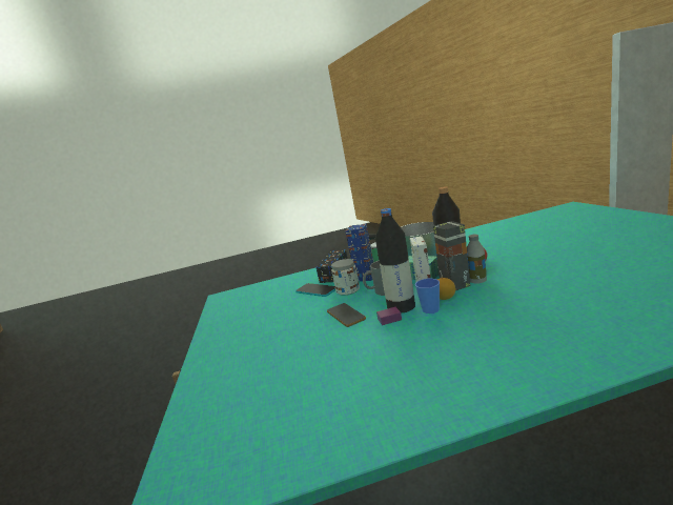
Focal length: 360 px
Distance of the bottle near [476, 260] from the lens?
In camera coordinates, the bottle near [476, 260] has a depth of 1162 mm.
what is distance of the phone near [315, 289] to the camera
The distance from the camera to the phone near [315, 289] is 1387 mm.
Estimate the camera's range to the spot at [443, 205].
Along the camera's viewing axis, the spot at [443, 205] is 1190 mm out.
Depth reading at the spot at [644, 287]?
The photo places the spot at [644, 287] at a depth of 968 mm.
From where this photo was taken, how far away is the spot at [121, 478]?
The z-distance from the camera to the spot at [121, 478] is 1824 mm.
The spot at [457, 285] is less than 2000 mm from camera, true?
yes
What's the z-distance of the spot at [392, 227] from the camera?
The depth of the spot at [392, 227] is 1037 mm.
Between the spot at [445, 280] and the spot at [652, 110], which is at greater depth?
Of the spot at [445, 280] and the spot at [652, 110], the more distant from the viewpoint is the spot at [652, 110].
